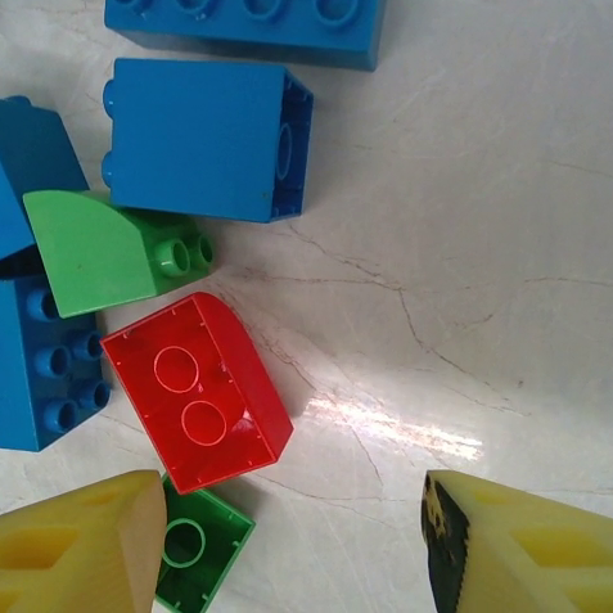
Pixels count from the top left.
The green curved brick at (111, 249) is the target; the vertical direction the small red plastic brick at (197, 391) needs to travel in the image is up.
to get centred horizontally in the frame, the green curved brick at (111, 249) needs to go right.
